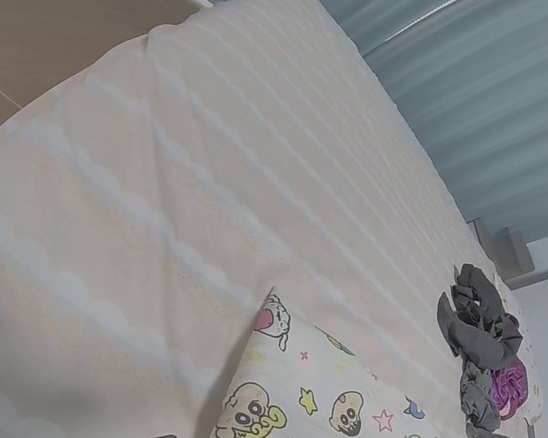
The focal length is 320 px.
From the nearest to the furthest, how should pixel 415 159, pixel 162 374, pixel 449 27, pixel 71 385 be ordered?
pixel 71 385
pixel 162 374
pixel 415 159
pixel 449 27

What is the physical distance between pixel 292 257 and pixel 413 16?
4.328 ft

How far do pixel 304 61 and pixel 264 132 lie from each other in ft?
1.033

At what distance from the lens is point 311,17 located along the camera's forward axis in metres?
0.839

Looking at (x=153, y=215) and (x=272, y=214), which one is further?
(x=272, y=214)

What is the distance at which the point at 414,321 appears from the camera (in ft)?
1.592

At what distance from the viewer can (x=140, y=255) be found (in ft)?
0.710

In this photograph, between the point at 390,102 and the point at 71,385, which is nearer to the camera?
the point at 71,385

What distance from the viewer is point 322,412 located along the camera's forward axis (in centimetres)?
22.2

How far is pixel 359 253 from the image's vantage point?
0.439 metres

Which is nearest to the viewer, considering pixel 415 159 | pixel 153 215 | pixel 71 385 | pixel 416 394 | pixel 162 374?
pixel 71 385

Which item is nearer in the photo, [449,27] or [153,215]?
[153,215]

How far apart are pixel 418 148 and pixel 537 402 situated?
1.269 metres

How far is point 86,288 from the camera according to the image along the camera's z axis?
180 mm

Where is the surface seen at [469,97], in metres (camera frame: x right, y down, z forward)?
(0.883, -0.613, 1.305)

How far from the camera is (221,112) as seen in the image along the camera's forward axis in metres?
0.357

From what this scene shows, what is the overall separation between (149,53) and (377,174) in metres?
0.479

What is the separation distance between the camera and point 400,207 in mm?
673

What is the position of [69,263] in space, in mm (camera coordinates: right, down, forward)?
(-126, 22, 180)

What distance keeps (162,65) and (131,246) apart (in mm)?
211

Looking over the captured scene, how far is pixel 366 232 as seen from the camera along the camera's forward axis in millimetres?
484

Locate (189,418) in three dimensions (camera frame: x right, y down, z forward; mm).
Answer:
(-59, 125, 178)
